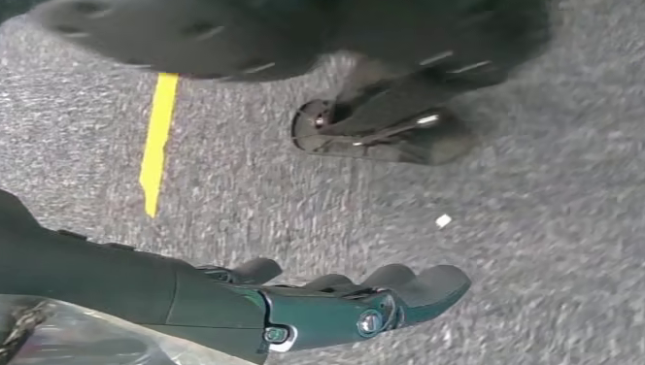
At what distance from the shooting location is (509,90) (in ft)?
1.82

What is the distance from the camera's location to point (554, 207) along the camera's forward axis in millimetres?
509

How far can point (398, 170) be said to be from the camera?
1.872ft

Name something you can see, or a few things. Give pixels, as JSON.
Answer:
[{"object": "grey carpet", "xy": [597, 241]}]

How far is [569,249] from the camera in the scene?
1.623 feet

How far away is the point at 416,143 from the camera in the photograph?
0.55m

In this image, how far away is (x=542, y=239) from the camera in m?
0.51

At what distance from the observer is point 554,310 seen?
48.7 centimetres
